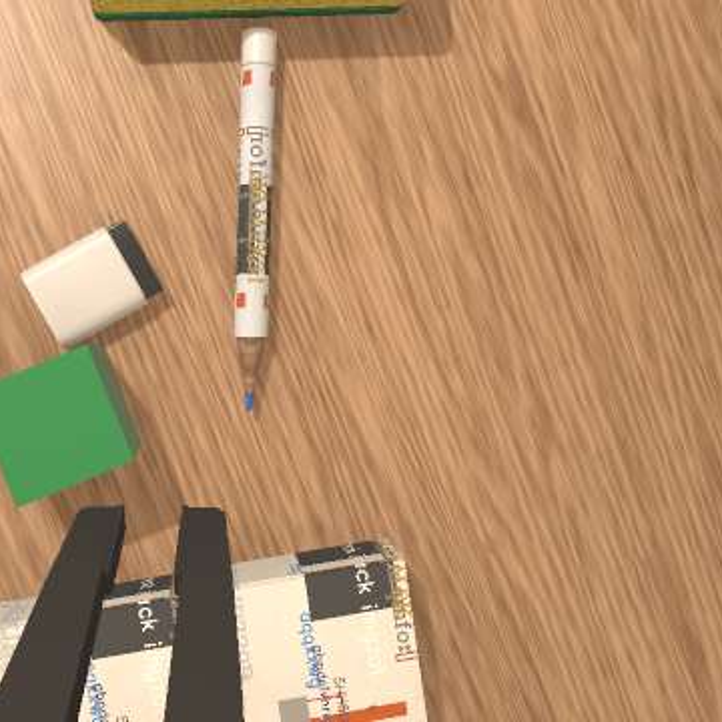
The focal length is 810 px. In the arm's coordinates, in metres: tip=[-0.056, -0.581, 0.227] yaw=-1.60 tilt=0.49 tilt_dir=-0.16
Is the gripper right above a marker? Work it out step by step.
Marker: pixel (255, 201)
Going straight down, the gripper lands at: (175, 419)
Offset right in the picture ≈ 0.025 m
Offset up in the picture ≈ 0.072 m
Picture right, in the arm's axes = (cos(yaw), sin(yaw)) = (cos(-1.60), sin(-1.60)) = (-0.029, -1.000)
Picture up, in the arm's axes = (-sin(yaw), cos(yaw)) = (1.000, -0.029)
Move = offset right × picture right + offset up × picture up = 0.025 × (-0.029, -1.000) + 0.072 × (1.000, -0.029) = (0.071, -0.027) m
Target = tip + move = (-0.056, -0.581) + (0.071, -0.027) = (0.015, -0.608) m
Distance to move = √(0.071² + (-0.027)²) = 0.076 m
Lined up (within 0.02 m)? 0.076 ≥ 0.02, so no
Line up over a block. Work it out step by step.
Block: pixel (57, 424)
Going straight down, the gripper lands at: (175, 419)
Offset right in the picture ≈ -0.033 m
Offset up in the picture ≈ 0.002 m
Picture right, in the arm's axes = (cos(yaw), sin(yaw)) = (cos(-1.60), sin(-1.60)) = (-0.029, -1.000)
Picture up, in the arm's axes = (-sin(yaw), cos(yaw)) = (1.000, -0.029)
Move = offset right × picture right + offset up × picture up = -0.033 × (-0.029, -1.000) + 0.002 × (1.000, -0.029) = (0.003, 0.033) m
Target = tip + move = (-0.056, -0.581) + (0.003, 0.033) = (-0.053, -0.548) m
Distance to move = √(0.003² + 0.033²) = 0.033 m
Already lined up (within 0.02 m)? 0.033 ≥ 0.02, so no
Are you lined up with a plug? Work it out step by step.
Plug: pixel (91, 283)
Going straight down, the gripper lands at: (175, 419)
Offset right in the picture ≈ -0.027 m
Offset up in the picture ≈ 0.044 m
Picture right, in the arm's axes = (cos(yaw), sin(yaw)) = (cos(-1.60), sin(-1.60)) = (-0.029, -1.000)
Picture up, in the arm's axes = (-sin(yaw), cos(yaw)) = (1.000, -0.029)
Move = offset right × picture right + offset up × picture up = -0.027 × (-0.029, -1.000) + 0.044 × (1.000, -0.029) = (0.045, 0.026) m
Target = tip + move = (-0.056, -0.581) + (0.045, 0.026) = (-0.011, -0.555) m
Distance to move = √(0.045² + 0.026²) = 0.052 m
Lined up (within 0.02 m)? 0.052 ≥ 0.02, so no
